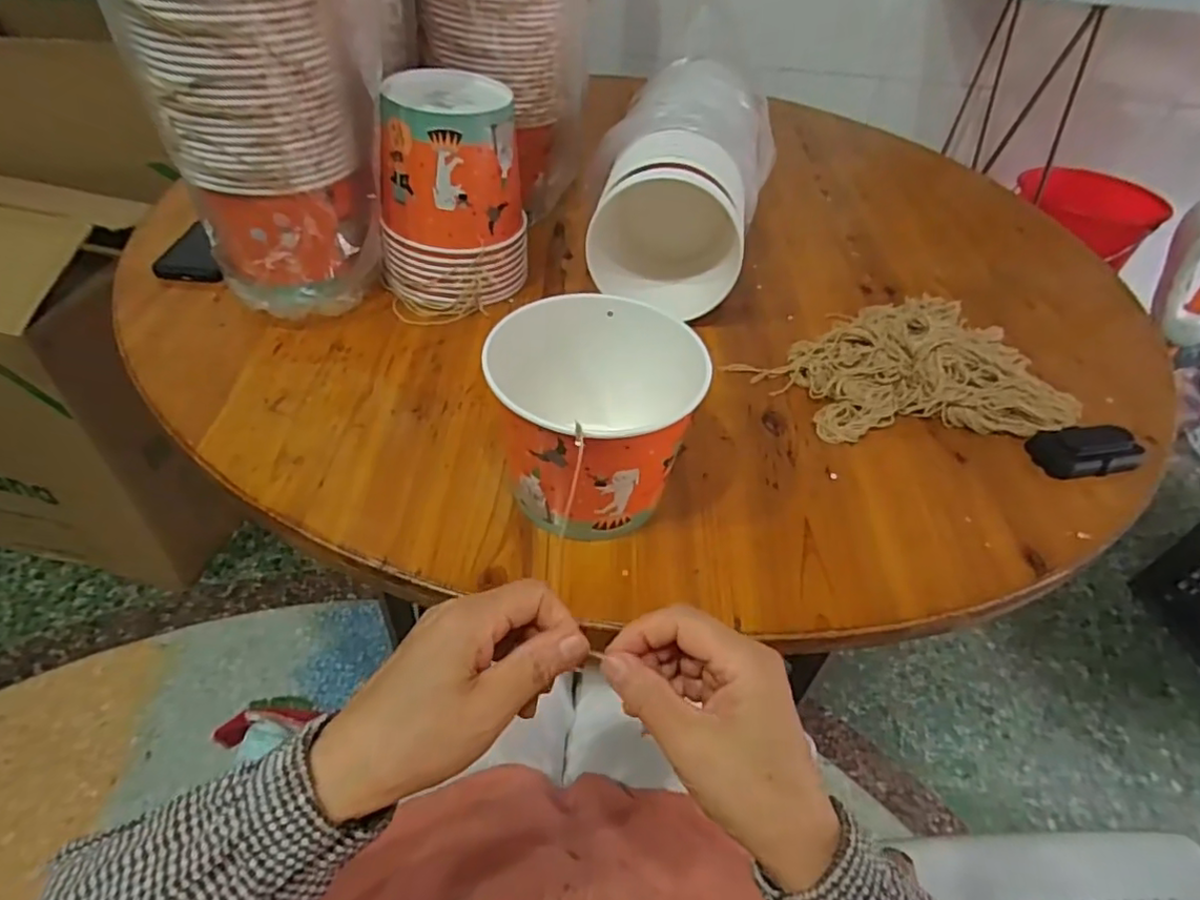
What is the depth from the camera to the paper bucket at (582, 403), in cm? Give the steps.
Opposite edges: (596, 293), (596, 539)
Actual size across the view ≈ 19.7 cm
Apparent size = 539 - 293 = 246 px
Focal length ≈ 650 px
Depth = focal length × actual size / apparent size = 650 × 19.7 / 246 = 52.1 cm
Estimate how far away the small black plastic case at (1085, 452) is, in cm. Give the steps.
Opposite edges: (1030, 457), (1143, 446)
Actual size across the view ≈ 11.0 cm
Apparent size = √((1143 - 1030)² + (457 - 446)²) = 114 px
Depth = focal length × actual size / apparent size = 650 × 11.0 / 114 = 62.7 cm
